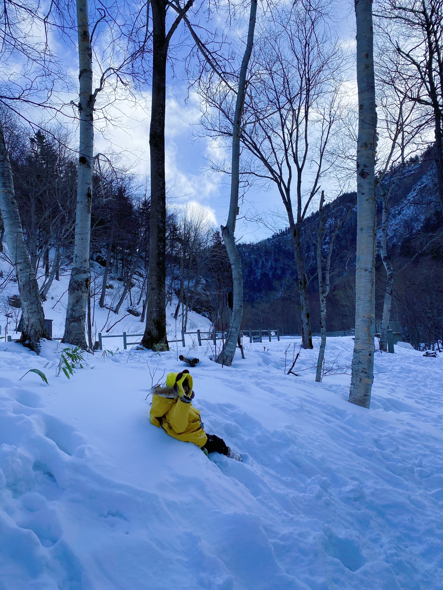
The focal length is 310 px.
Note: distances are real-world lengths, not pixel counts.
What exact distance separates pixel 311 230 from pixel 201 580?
451 inches

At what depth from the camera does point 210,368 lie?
5867 millimetres

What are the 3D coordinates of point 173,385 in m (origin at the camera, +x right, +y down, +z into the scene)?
(-0.38, 0.72, 2.44)

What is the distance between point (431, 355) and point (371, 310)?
947cm

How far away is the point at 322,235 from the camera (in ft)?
25.7

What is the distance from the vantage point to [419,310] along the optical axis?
22562 mm

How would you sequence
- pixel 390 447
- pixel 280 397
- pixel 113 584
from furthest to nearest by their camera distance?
pixel 280 397
pixel 390 447
pixel 113 584

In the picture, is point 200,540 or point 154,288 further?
point 154,288

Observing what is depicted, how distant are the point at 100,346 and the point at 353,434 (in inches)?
364

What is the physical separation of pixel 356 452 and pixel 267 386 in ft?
5.52

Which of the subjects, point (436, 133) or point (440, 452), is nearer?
point (440, 452)

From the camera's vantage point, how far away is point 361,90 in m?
4.69

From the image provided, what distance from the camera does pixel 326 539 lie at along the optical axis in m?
1.94

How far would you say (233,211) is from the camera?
682 cm

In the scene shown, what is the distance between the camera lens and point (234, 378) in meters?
4.92

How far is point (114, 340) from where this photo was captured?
63.2 feet

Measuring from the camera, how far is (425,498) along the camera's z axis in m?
2.67

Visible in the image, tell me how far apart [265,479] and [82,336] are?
4553 mm

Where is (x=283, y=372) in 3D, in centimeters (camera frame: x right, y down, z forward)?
(139, 173, 693)

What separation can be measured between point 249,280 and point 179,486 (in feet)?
220

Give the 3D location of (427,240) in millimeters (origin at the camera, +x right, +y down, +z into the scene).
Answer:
(9091, -2400, 13688)

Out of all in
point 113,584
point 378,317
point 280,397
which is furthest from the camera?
point 378,317
